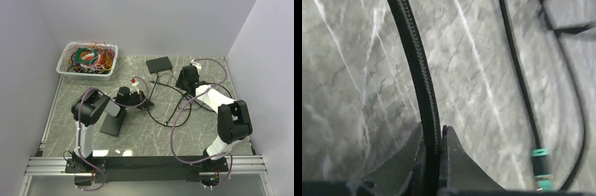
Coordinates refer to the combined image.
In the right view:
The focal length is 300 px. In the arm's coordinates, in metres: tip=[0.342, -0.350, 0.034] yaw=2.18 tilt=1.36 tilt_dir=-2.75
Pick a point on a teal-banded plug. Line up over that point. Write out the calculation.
Teal-banded plug: at (541, 174)
Spot straight below the gripper: (413, 138)
Offset right in the picture ≈ 0.129 m
Offset up in the picture ≈ -0.006 m
Picture right, in the arm's axes = (cos(yaw), sin(yaw)) = (cos(2.18), sin(2.18)) = (-0.572, 0.820)
Picture up, in the arm's axes = (-sin(yaw), cos(yaw)) = (-0.820, -0.572)
Move = offset right * picture right + offset up * picture up = 0.129 * (-0.572, 0.820) + (-0.006) * (-0.820, -0.572) = (-0.069, 0.109) m
Goal = tip + move = (0.342, -0.350) + (-0.069, 0.109) = (0.273, -0.241) m
Length of the move = sqrt((-0.069)^2 + 0.109^2) = 0.129 m
Lined up before moving (within 0.02 m)? 0.129 >= 0.02, so no
